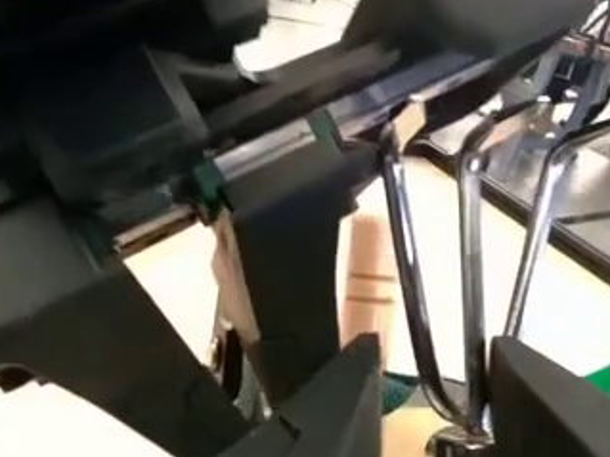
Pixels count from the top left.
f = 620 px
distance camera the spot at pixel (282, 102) Approximately 12 cm
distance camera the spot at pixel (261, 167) Approximately 11 cm
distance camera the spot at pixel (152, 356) Approximately 11 cm
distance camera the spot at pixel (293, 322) Approximately 12 cm
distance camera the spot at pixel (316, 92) Approximately 12 cm
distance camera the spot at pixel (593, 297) Approximately 55 cm
